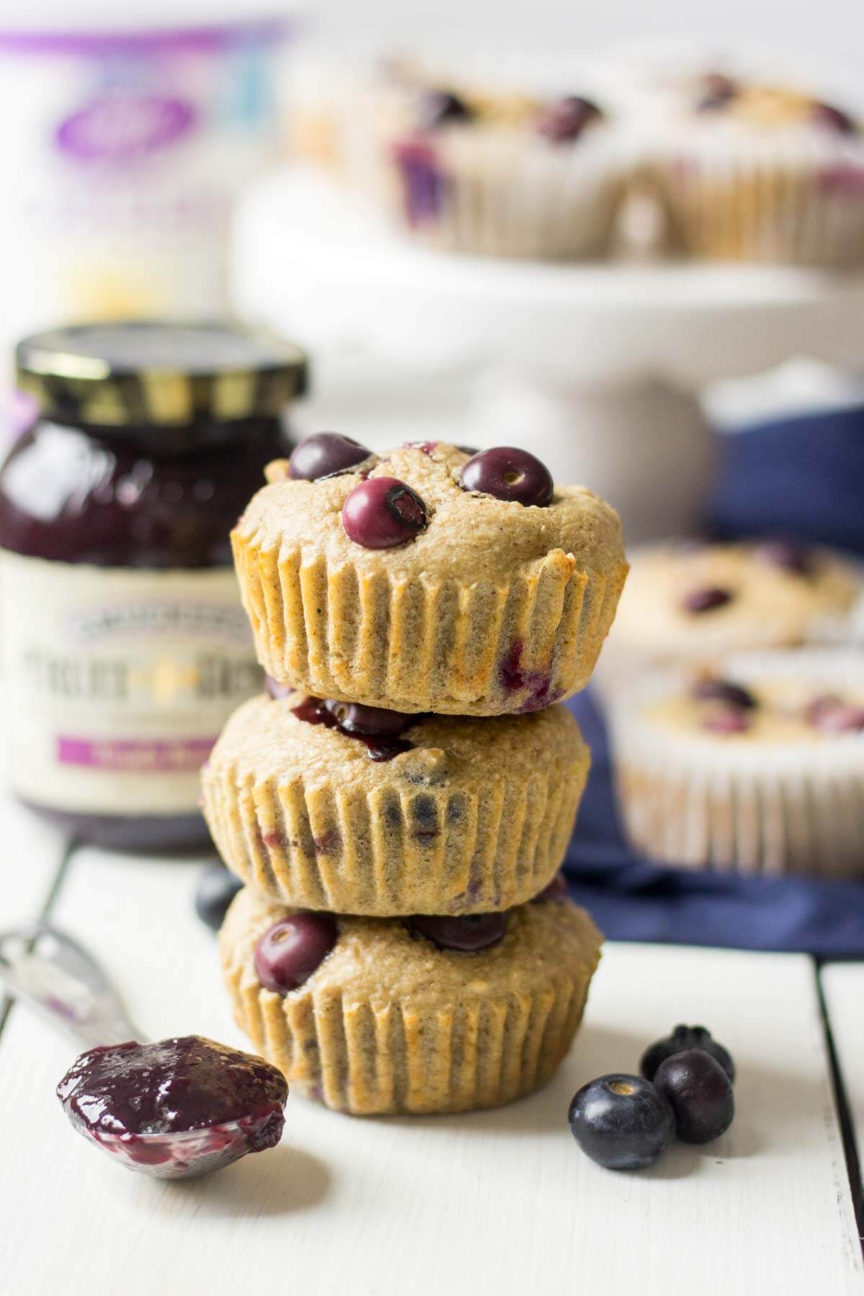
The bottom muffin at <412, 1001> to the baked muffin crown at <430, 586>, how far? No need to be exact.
8 cm

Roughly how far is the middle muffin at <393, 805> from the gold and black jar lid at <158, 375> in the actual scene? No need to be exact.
14 cm

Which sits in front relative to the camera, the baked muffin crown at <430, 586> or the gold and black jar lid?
the baked muffin crown

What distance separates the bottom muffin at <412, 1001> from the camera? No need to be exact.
51 cm

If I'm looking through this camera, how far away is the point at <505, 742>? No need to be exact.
51 cm

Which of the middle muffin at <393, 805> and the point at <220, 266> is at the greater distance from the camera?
the point at <220, 266>

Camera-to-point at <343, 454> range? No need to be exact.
51 cm

